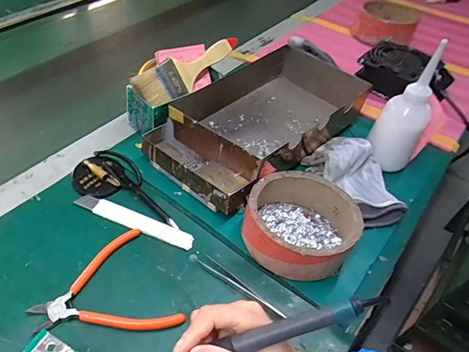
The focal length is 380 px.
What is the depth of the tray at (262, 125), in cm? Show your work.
Edge pixels: (177, 184), (333, 65)
True size across the line of sight: about 29.0 cm
Size in pixels = sqrt((333 - 177)^2 + (184 - 65)^2) = 196 px
Depth = focal length * true size / size in pixels = 380 * 29.0 / 196 = 56.2 cm
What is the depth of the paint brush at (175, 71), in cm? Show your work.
Edge pixels: (131, 84), (237, 40)
True size across the line of sight: about 17.3 cm
Size in pixels = sqrt((237 - 131)^2 + (84 - 40)^2) = 115 px
Depth = focal length * true size / size in pixels = 380 * 17.3 / 115 = 57.2 cm
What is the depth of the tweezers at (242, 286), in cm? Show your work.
Edge pixels: (194, 253), (286, 317)
True size across the line of sight: about 12.3 cm
Size in pixels = sqrt((286 - 194)^2 + (317 - 253)^2) = 112 px
Depth = focal length * true size / size in pixels = 380 * 12.3 / 112 = 41.7 cm
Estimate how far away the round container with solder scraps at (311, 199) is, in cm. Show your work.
Edge pixels: (241, 226), (363, 226)
True size across the line of sight: about 14.2 cm
Size in pixels = 363 - 241 = 122 px
Depth = focal length * true size / size in pixels = 380 * 14.2 / 122 = 44.2 cm
